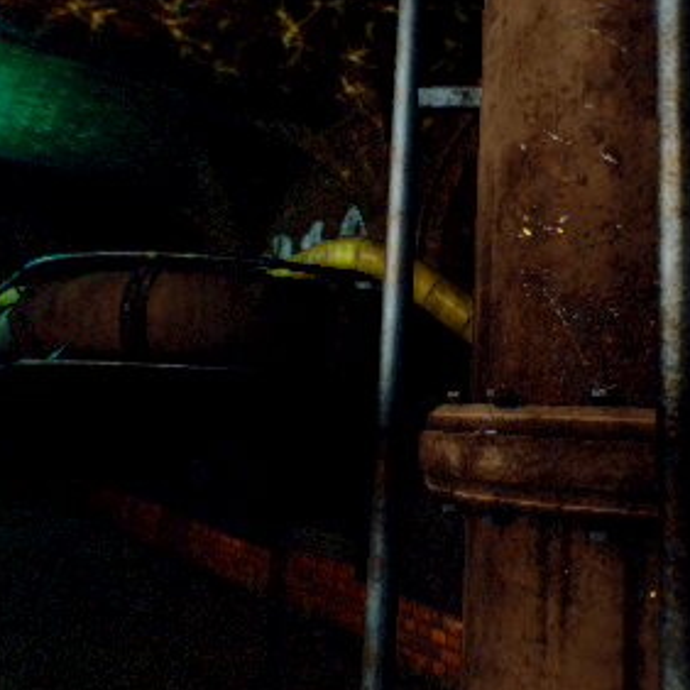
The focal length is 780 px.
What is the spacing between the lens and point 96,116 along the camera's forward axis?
39.1ft

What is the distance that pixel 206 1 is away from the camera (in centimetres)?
805

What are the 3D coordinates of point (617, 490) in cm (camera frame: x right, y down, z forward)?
(59, 31, 165)

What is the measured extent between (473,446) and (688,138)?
0.86 meters

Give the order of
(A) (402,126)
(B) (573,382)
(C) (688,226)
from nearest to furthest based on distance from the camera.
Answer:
(C) (688,226)
(B) (573,382)
(A) (402,126)

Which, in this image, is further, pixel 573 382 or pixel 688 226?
pixel 573 382

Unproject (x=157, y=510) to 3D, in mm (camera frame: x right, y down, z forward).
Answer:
(-2369, 2123, 10883)

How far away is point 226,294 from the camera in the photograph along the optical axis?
7882 mm

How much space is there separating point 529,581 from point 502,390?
46 cm

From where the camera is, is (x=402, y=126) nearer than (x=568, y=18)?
No

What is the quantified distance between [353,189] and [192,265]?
811 cm

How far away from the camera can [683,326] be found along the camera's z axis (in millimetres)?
1485

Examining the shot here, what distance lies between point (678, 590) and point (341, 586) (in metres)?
5.77

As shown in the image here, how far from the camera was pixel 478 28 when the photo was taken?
8227 mm

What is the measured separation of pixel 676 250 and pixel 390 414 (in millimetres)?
1116

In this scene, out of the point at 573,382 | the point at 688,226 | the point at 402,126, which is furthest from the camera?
the point at 402,126

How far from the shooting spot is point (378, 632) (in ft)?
7.70

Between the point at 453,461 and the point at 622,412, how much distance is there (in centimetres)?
45

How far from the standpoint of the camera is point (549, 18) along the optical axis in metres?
2.01

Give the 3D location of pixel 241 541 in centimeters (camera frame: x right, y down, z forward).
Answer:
(-100, 199, 842)

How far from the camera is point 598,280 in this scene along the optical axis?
1849 mm

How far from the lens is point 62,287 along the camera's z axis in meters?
8.54
